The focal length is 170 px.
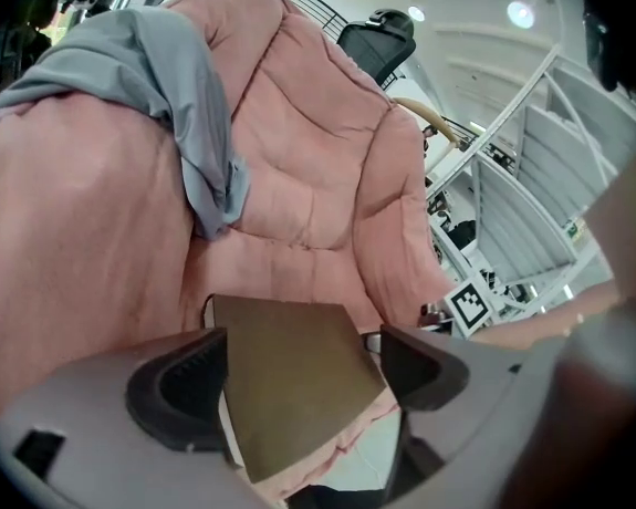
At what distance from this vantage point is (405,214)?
0.386 metres

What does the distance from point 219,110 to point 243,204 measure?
162 millimetres

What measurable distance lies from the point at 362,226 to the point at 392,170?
0.579ft

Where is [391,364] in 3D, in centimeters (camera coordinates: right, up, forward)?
(4.8, -7.2, 9.5)

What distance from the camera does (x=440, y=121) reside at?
473 mm

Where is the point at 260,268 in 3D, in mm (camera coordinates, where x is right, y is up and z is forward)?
(-95, -24, 265)

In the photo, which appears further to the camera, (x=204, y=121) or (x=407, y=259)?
(x=407, y=259)

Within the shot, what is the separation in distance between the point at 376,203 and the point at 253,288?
0.368m

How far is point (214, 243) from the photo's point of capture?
200mm

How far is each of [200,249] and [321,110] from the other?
0.386 m

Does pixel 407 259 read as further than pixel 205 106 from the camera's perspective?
Yes

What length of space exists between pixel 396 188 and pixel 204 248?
0.456 meters

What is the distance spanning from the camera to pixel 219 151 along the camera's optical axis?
0.133m

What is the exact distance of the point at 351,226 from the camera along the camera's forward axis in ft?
1.428

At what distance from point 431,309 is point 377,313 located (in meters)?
0.126

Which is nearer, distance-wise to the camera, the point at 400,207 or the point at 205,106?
the point at 205,106

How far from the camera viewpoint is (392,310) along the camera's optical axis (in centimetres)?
33.1

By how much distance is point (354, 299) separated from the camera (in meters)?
0.360

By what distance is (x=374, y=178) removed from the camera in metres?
0.418

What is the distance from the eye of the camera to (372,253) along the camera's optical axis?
0.392m

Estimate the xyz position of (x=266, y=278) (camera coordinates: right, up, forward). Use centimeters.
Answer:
(-8.6, -4.0, 26.7)

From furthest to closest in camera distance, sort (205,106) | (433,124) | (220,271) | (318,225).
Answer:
(433,124), (318,225), (220,271), (205,106)

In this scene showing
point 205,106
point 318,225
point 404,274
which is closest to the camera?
point 205,106
